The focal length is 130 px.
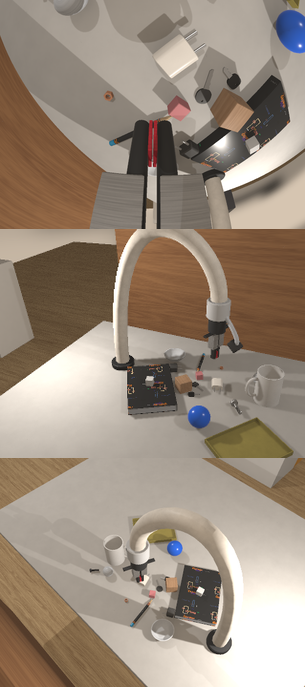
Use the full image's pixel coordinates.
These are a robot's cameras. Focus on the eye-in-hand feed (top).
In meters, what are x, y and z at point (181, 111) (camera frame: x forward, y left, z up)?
(0.174, -0.041, 0.004)

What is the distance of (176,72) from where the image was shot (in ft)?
0.47

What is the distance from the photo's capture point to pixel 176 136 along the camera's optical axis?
238 mm

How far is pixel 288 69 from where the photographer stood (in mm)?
135

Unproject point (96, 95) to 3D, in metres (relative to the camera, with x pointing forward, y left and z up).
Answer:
(0.186, 0.088, 0.029)

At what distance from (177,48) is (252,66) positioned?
131mm

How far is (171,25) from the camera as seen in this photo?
0.12 m

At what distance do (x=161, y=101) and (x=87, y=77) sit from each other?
0.388 ft

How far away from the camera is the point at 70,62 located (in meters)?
0.15

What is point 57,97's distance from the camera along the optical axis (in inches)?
7.30

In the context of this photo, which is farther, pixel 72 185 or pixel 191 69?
pixel 72 185

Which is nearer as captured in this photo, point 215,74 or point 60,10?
point 60,10

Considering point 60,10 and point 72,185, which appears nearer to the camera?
point 60,10

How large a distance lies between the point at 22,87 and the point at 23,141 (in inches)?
7.44

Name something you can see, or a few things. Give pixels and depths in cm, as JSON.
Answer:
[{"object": "nut", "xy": [107, 97], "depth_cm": 18.5}, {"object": "block", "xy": [178, 108], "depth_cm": 17.1}, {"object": "plug", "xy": [177, 55], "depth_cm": 12.9}, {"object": "cube", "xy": [230, 110], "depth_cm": 14.8}, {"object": "pencil", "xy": [130, 133], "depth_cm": 22.3}, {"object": "charger", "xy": [188, 149], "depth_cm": 22.8}]

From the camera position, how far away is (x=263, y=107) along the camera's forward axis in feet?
0.54

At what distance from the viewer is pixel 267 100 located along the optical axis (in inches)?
6.06

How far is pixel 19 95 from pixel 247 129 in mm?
649
